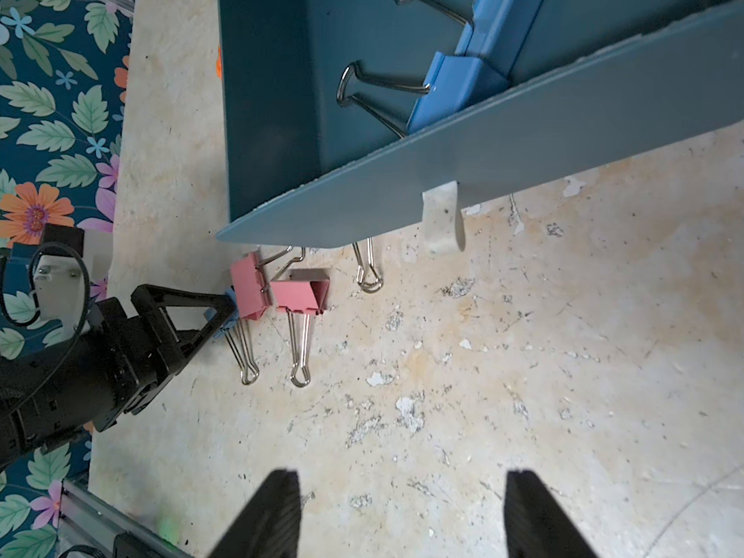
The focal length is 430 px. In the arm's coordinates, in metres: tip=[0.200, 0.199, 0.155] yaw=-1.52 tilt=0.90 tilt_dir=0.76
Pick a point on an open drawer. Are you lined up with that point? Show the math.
Open drawer: pixel (491, 167)
Where the gripper would land if lowered straight down: (591, 407)
Error right in the picture ≈ 0.003 m
Error up in the picture ≈ 0.084 m
Picture right, in the arm's axes = (cos(yaw), sin(yaw)) = (cos(-1.52), sin(-1.52)) = (0.051, -0.999)
Picture up, in the arm's axes = (-sin(yaw), cos(yaw)) = (0.999, 0.051)
Move = error right · picture right + error up · picture up = 0.003 · (0.051, -0.999) + 0.084 · (0.999, 0.051) = (0.084, 0.001) m
Goal = tip + move = (0.200, 0.199) + (0.084, 0.001) = (0.284, 0.200) m
Length of the move = √(0.084² + 0.001²) = 0.084 m
Lined up (within 0.02 m)? 0.084 ≥ 0.02, so no
